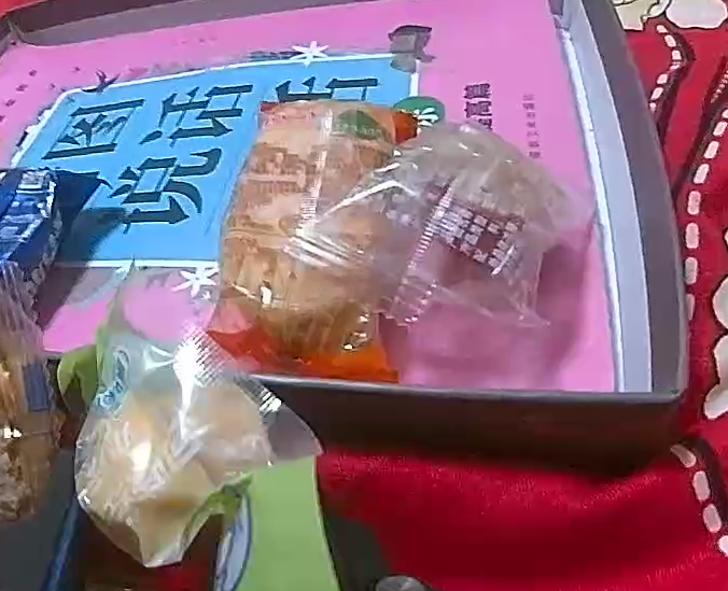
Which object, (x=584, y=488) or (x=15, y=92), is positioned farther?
(x=15, y=92)

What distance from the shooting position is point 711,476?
0.120 metres

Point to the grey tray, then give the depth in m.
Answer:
(649, 148), 0.158 m

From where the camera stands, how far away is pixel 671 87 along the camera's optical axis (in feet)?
0.651

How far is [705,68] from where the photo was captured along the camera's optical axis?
0.197 m

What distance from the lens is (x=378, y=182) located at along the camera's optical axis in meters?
0.142

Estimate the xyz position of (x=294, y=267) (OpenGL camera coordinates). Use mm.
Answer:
(-16, 6, -148)

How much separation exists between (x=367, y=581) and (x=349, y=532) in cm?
1.0

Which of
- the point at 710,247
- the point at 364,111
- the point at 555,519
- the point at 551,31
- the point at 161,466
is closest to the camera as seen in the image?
the point at 161,466

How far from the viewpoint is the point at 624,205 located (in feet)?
0.564

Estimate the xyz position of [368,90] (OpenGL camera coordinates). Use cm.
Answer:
(0.4, 7.5, -23.8)

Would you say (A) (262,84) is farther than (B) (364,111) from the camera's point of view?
Yes

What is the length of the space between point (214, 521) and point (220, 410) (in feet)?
0.057

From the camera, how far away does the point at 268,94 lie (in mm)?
246

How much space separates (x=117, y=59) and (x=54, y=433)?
240mm

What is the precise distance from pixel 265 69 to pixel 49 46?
0.147 metres

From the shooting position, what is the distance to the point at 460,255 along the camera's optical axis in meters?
0.135

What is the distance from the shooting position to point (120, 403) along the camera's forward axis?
101 millimetres
